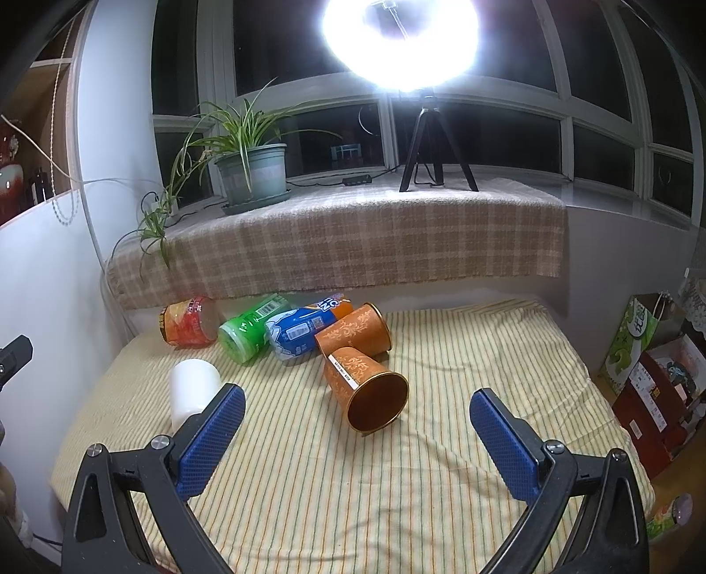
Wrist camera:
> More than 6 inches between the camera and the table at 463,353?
Yes
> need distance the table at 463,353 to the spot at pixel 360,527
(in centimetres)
The distance is about 25.8 centimetres.
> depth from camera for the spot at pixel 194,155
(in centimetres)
Looks like 87.7 centimetres.
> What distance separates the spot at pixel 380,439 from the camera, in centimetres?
Maybe 25.9 centimetres.
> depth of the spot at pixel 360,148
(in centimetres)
102.6 centimetres or so.
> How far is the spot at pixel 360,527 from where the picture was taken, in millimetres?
I'd estimate 177 millimetres.
